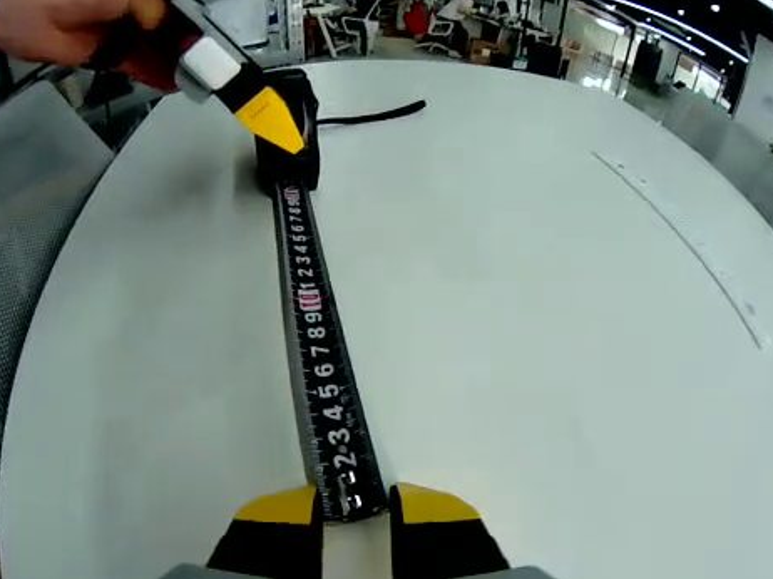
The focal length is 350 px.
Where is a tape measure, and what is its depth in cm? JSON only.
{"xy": [335, 440], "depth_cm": 12.8}
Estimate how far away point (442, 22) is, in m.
3.35
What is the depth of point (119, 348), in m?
0.17
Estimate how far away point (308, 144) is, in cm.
22.4
